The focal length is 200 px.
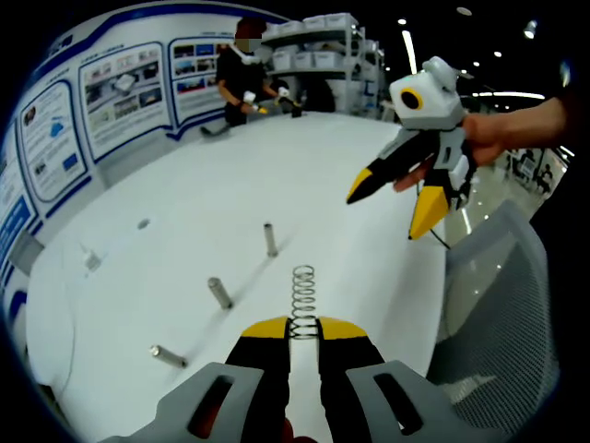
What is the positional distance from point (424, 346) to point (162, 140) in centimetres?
122.8

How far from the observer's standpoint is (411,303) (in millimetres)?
218

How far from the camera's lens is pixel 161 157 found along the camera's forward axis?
0.80 meters

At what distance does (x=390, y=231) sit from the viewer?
1.085 ft

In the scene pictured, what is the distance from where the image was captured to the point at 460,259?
0.25 m

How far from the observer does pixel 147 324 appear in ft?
0.62

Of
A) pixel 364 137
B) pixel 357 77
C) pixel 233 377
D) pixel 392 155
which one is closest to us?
pixel 233 377

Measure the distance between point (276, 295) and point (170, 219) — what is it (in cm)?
31.1

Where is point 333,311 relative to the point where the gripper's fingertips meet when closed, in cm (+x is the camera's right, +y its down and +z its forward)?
(4.0, 4.6, 10.7)

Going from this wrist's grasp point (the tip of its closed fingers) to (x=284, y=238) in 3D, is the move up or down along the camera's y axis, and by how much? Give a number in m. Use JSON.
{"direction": "up", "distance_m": 0.038}

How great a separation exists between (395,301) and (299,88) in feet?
12.01

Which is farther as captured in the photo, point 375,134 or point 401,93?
point 375,134

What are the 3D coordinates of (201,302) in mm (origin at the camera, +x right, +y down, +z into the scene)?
(-132, 104, 230)

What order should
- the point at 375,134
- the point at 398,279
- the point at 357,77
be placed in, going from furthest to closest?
the point at 357,77 → the point at 375,134 → the point at 398,279

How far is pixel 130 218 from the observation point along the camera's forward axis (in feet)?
1.27

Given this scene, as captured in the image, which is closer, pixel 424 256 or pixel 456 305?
pixel 456 305

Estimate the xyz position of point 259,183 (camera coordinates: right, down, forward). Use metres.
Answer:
(-0.097, -0.107, 0.478)

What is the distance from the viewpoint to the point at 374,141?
793 millimetres

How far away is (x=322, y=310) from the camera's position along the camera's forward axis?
224mm

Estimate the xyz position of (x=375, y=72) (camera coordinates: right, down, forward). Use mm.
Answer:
(1217, -2406, 2196)

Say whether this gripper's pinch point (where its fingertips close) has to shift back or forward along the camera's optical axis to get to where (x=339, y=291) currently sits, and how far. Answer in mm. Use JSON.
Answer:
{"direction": "forward", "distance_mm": 129}

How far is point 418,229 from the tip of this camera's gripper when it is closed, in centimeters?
10.8

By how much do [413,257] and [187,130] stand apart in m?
2.41

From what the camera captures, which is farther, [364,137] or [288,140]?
[364,137]

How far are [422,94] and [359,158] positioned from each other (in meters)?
0.50

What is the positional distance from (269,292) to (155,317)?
17.7 cm

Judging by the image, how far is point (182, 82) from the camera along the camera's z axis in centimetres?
142.8
